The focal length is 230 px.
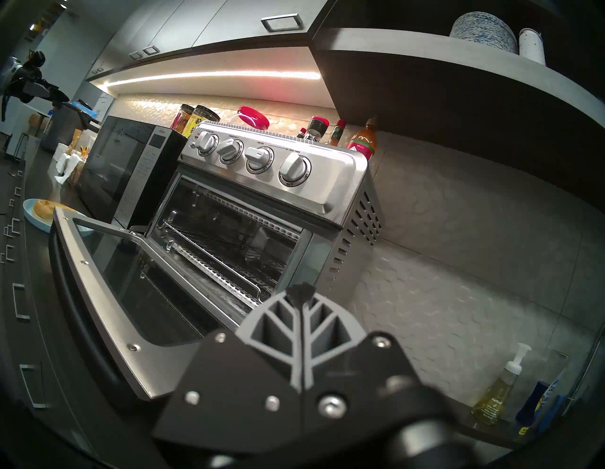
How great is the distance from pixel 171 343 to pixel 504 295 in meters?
0.683

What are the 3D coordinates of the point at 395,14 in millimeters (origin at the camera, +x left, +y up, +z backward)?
(-304, 678, -598)

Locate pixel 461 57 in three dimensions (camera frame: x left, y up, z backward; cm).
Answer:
(-29.8, 31.4, -34.5)

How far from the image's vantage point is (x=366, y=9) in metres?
0.577

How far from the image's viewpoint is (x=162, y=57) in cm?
79.0

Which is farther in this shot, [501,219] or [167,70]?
[167,70]

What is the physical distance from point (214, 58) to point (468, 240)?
3.210 ft

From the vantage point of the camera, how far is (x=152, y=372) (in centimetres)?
14.5

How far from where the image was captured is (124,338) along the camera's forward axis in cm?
16.2

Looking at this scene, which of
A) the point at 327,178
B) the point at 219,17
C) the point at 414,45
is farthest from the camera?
the point at 219,17

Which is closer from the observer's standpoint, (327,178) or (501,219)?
(327,178)

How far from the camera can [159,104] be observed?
53.13 inches

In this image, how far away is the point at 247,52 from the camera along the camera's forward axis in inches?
24.27

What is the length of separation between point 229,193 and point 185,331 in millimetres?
245

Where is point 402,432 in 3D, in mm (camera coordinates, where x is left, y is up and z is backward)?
(-22, -43, -40)

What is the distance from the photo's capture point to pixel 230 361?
0.215ft

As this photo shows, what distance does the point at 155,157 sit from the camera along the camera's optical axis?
1.582 ft

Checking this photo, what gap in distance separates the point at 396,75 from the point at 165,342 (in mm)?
605

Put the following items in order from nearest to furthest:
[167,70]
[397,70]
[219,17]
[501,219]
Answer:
[397,70] < [501,219] < [219,17] < [167,70]

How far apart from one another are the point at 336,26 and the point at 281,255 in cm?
57.5

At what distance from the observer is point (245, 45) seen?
0.562 m

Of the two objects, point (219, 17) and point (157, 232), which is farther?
point (219, 17)

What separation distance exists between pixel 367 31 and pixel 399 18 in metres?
0.349
